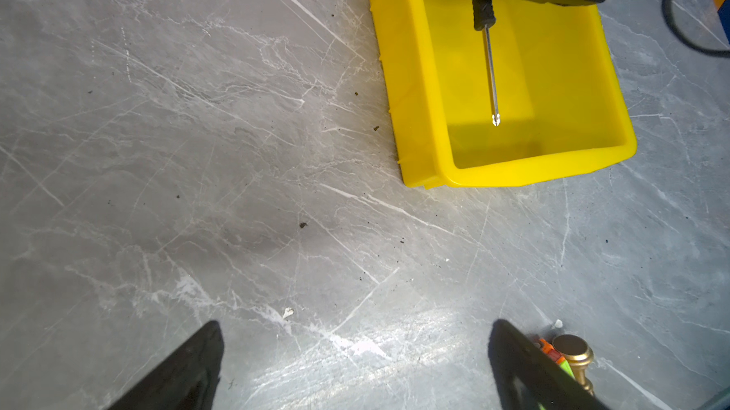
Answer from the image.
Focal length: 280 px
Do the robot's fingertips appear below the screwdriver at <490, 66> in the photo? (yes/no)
Yes.
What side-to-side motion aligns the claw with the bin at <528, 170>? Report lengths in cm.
Right by 11.2 cm.
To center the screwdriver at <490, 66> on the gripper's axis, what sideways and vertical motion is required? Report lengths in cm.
Right by 11.3 cm; up by 6.3 cm.
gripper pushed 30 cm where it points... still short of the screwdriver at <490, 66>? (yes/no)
No.
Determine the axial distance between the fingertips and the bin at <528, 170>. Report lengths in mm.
Roughly 106 mm.
